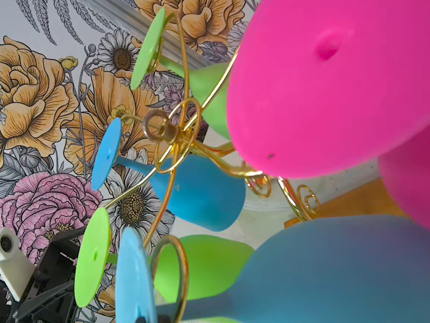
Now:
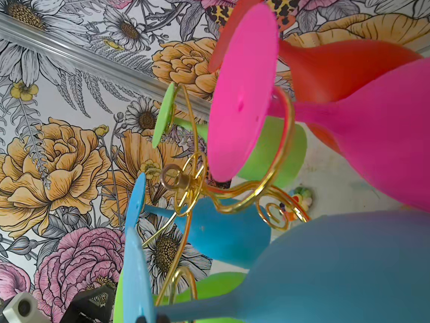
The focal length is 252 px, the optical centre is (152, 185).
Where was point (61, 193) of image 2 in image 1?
[19, 131]
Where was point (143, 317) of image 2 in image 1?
on the gripper
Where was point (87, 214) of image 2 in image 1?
[48, 158]
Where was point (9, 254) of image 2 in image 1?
out of view
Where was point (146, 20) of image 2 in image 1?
out of view
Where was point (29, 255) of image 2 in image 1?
out of view
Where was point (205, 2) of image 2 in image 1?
out of view
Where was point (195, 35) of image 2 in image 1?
out of view
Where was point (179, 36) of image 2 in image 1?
out of view
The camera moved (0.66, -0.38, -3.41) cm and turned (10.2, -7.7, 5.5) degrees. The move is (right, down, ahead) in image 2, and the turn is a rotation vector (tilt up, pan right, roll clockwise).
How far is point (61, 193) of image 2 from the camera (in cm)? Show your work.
Same point in image 1: (19, 131)
Lens distortion: small
Corrected for the turn = (19, 131) rotated by (-10.2, 7.7, -5.5) degrees = (59, 189)
Parallax in y = 189 - 193 = -4 px, too small to triangulate
Depth by eye ≈ 72.1 cm
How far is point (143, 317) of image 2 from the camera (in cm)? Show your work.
Same point in image 1: it moves with the camera, so can't triangulate
Depth by eye ≈ 9.0 cm
